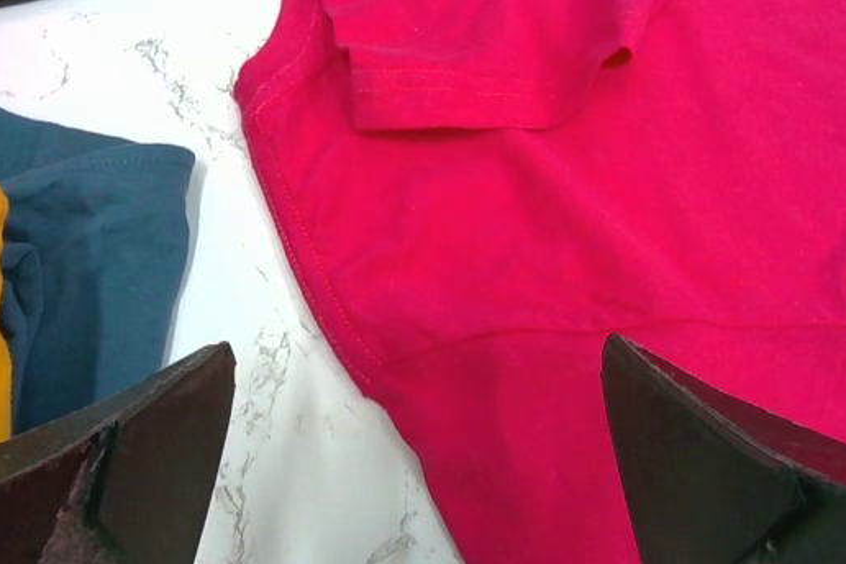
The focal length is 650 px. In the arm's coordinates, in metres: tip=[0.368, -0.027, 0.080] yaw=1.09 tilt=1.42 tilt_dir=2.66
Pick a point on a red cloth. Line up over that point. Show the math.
Red cloth: pixel (500, 192)
Spot straight below the gripper: (421, 439)
Offset right in the image ≈ 0.030 m
Offset up in the image ≈ 0.094 m
Image right, in the arm's axes = (cos(yaw), sin(yaw)) = (cos(1.09), sin(1.09)) = (0.462, 0.887)
Image up, in the arm's axes = (-sin(yaw), cos(yaw)) = (-0.887, 0.462)
Move = offset right × image right + offset up × image up = 0.030 × (0.462, 0.887) + 0.094 × (-0.887, 0.462) = (-0.070, 0.070) m
New position = tip + move = (0.368, -0.027) + (-0.070, 0.070) = (0.298, 0.043) m
Distance to move = √((-0.070)² + 0.070²) = 0.099 m
Lined up before the move (within 0.02 m)? 0.099 ≥ 0.02, so no
